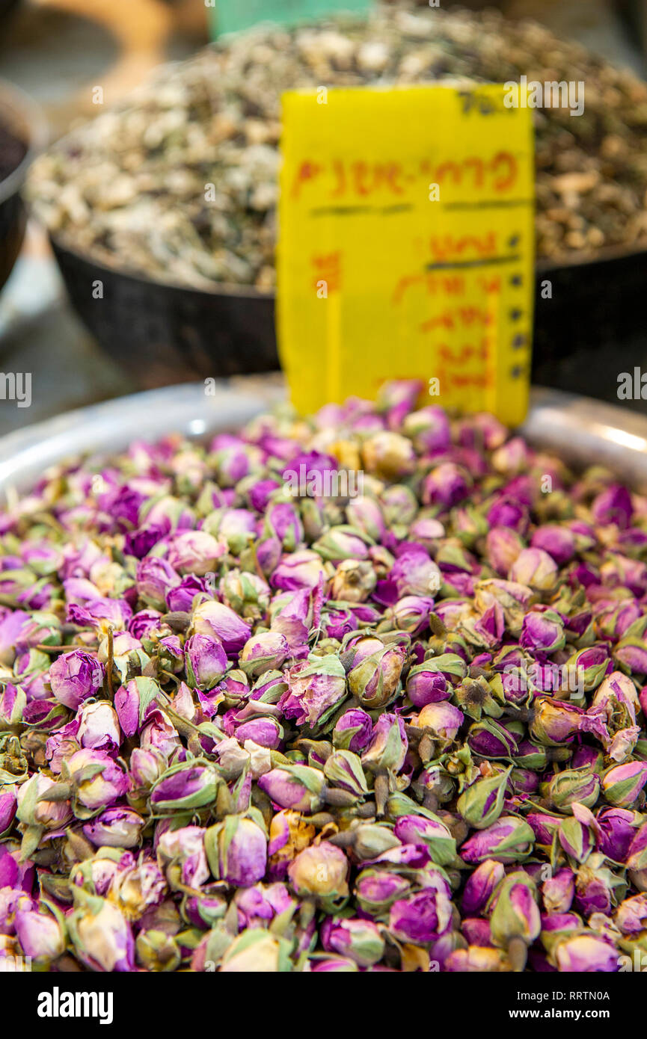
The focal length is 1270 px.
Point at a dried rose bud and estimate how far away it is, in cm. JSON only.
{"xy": [100, 934], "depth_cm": 28.4}
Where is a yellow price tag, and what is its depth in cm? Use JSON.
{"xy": [408, 247], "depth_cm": 41.5}
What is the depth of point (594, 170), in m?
0.501
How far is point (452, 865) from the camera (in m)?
0.300
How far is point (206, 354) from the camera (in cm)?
46.1
